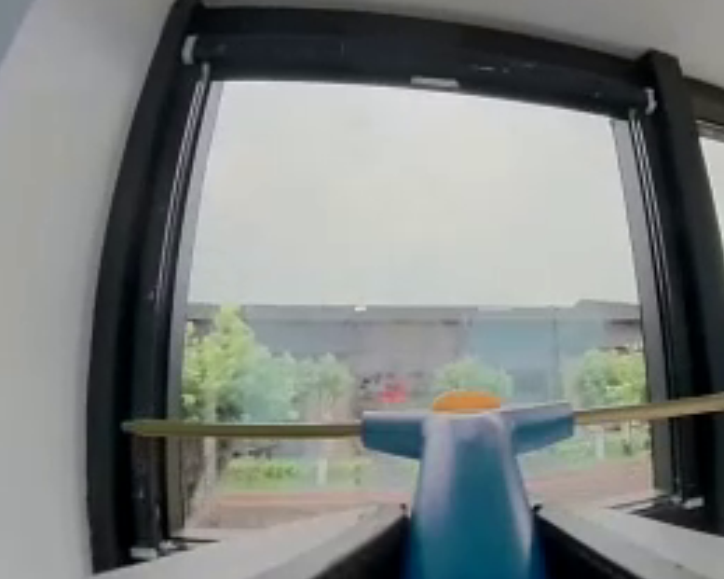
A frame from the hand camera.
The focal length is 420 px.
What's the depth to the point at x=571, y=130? 74.0 cm.
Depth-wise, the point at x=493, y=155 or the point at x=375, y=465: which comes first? The point at x=375, y=465.
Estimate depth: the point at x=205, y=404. 63.0 cm.
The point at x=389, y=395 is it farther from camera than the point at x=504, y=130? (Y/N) N.
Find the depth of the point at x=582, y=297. 66.9 cm.
